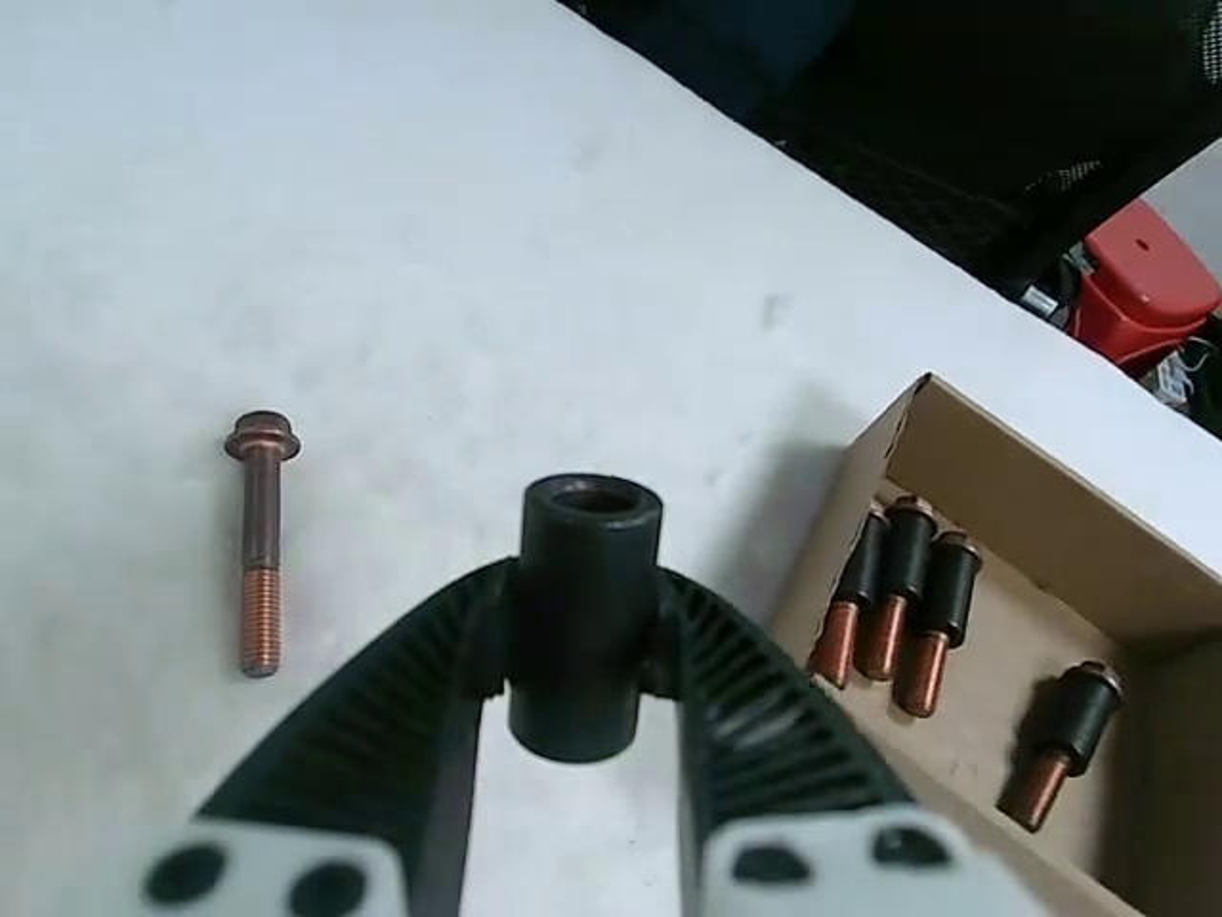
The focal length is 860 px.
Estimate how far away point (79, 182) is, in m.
0.306
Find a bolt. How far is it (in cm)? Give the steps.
Pixel: (260, 541)
Edge pixels: (262, 411), (262, 677)
Size in pixels = 677 − 411 = 266 px
Physical size ≈ 7.5 cm
Depth = focal length × physical size ÷ size in pixels = 860 × 7.5 ÷ 266 = 24.2 cm
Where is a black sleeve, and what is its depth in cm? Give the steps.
Pixel: (583, 616)
Edge pixels: (577, 763), (591, 473)
Size in pixels = √((591 − 577)² + (763 − 473)²) = 290 px
Physical size ≈ 4.2 cm
Depth = focal length × physical size ÷ size in pixels = 860 × 4.2 ÷ 290 = 12.5 cm
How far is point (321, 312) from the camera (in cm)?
30.7
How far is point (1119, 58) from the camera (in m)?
0.397
